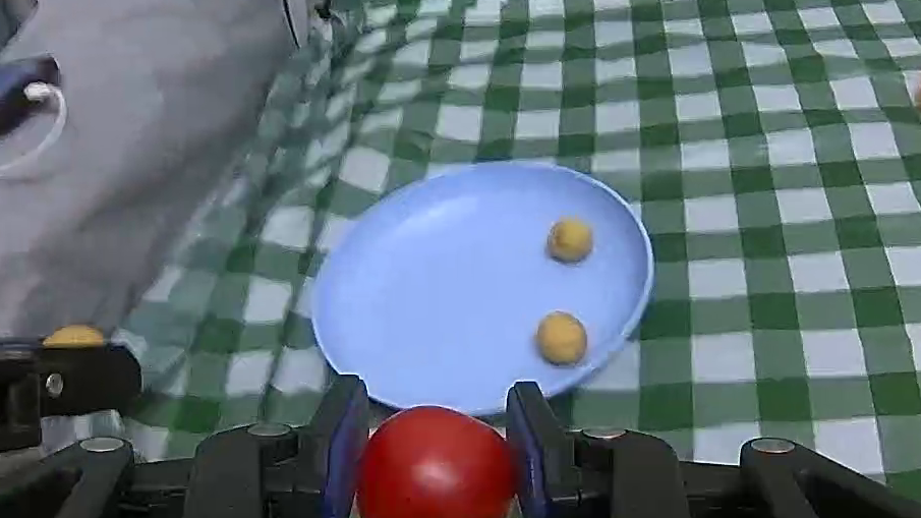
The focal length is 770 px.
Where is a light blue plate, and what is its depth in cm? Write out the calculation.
Position in the image: (430, 301)
Endpoints: (319, 344), (646, 234)
Size in pixels = √((646 − 319)² + (344 − 234)²) = 345 px
Real size ≈ 19.4 cm
Distance = focal length × real size / size in pixels = 770 × 19.4 / 345 = 43.3 cm
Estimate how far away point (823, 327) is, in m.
0.365
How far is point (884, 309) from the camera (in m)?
0.359
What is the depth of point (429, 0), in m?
0.765
